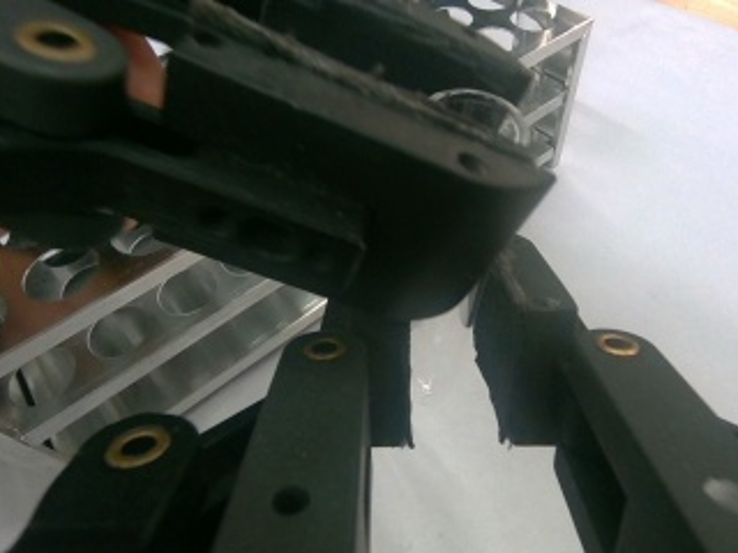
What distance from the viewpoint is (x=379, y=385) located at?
0.092 meters

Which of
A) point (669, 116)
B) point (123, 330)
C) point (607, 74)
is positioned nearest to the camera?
point (123, 330)

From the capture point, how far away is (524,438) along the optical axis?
0.295 feet

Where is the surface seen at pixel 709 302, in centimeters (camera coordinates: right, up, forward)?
(13.6, -1.1, 19.0)

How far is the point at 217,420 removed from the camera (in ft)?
0.608

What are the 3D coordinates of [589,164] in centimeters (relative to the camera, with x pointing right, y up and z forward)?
(11.1, 5.6, 24.4)

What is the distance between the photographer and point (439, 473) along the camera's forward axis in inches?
6.51

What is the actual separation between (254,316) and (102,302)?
64mm

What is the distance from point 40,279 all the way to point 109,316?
0.028m

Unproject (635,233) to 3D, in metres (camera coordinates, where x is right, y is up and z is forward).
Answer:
(0.119, 0.019, 0.215)

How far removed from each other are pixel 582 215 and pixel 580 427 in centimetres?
16.8

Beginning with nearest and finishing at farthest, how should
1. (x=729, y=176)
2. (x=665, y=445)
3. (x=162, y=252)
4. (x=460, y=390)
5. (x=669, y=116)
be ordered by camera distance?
(x=665, y=445) < (x=162, y=252) < (x=460, y=390) < (x=729, y=176) < (x=669, y=116)

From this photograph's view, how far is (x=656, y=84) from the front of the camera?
0.279m

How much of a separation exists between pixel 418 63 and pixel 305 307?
0.457 ft

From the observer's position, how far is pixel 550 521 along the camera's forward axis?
0.152 meters

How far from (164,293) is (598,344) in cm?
13.6

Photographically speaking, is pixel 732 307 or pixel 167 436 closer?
pixel 167 436

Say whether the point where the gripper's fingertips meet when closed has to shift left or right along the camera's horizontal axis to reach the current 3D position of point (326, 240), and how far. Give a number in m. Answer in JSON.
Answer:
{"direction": "left", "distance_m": 0.021}

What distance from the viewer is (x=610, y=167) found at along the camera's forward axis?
242 mm

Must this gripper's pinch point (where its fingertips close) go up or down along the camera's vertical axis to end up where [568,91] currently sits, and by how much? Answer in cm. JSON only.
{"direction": "up", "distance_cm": 8.7}

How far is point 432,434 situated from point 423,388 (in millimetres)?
18

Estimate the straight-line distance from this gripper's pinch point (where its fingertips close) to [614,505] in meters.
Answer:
0.053

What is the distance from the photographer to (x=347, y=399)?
73 mm

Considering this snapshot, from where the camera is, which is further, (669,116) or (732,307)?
(669,116)

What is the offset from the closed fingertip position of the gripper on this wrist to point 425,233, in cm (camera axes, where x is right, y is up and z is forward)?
(-1.2, 1.0, -6.7)

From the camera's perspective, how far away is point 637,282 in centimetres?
20.0

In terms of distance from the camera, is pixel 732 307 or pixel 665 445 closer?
pixel 665 445
